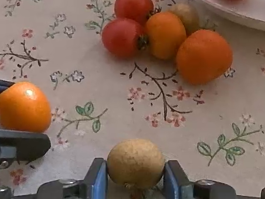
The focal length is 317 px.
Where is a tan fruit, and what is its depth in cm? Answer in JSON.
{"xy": [135, 163], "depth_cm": 13.5}
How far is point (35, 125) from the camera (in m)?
0.172
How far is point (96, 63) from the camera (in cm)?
22.1
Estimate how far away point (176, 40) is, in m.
0.205
